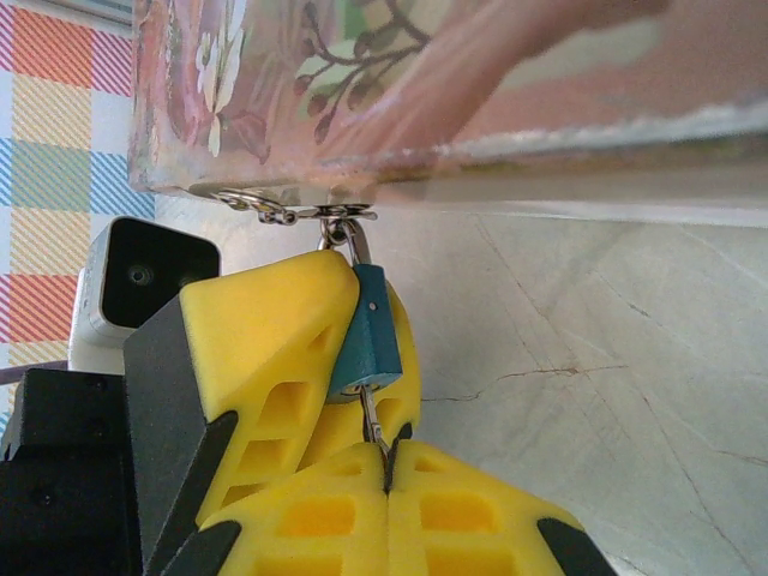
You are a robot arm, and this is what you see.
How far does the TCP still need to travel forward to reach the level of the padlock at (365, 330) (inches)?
approx. 0.6 in
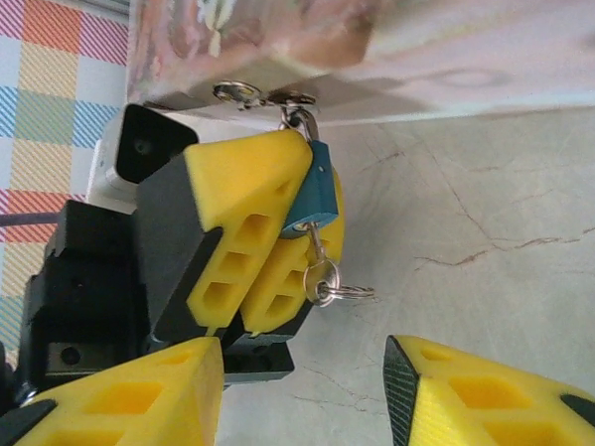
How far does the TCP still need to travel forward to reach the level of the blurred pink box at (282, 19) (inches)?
approx. 1.1 in
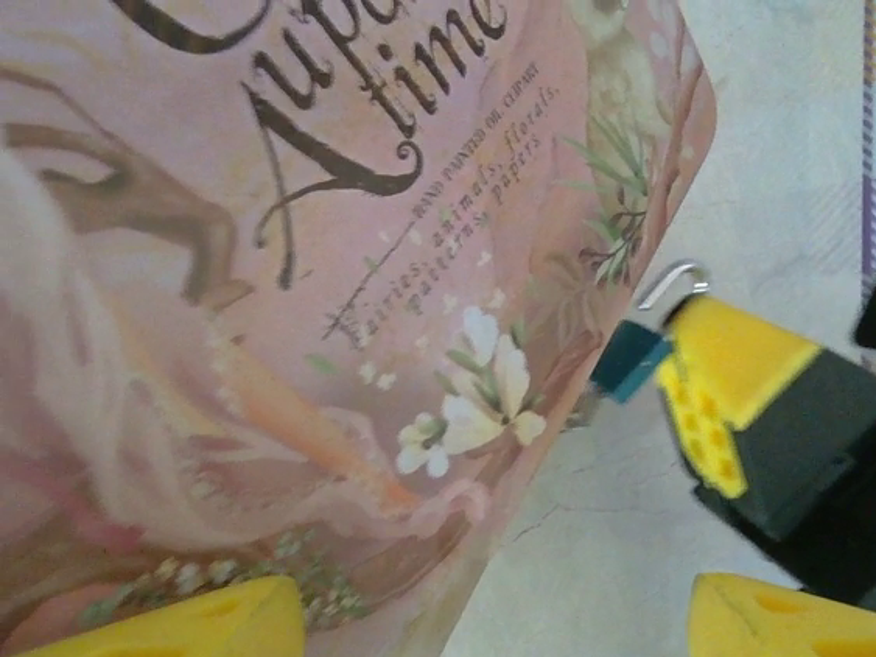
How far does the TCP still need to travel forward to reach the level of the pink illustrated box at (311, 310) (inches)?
approx. 0.9 in
